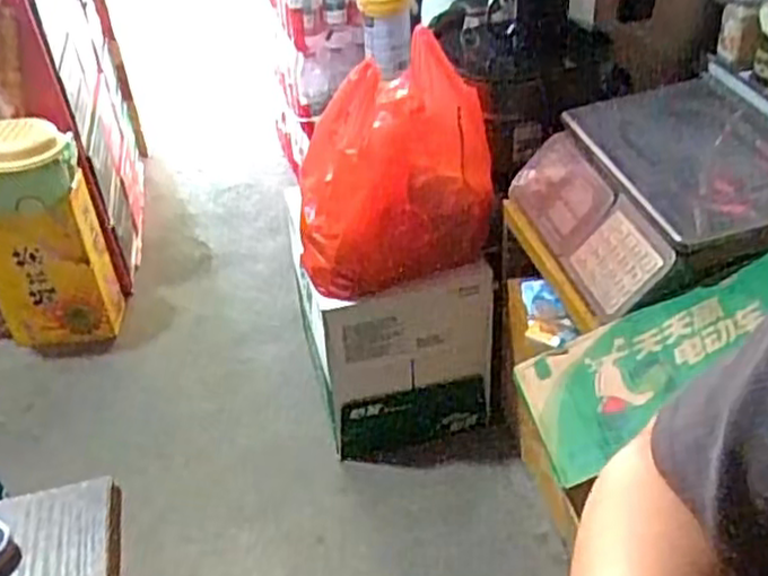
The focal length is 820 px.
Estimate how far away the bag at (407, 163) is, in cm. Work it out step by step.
Edge pixels: (416, 27), (416, 279)
Physical size ≈ 37.9 cm
Size in the image = 279 - 27 = 252 px
Depth = focal length * physical size / size in the image = 820 * 37.9 / 252 = 123.3 cm
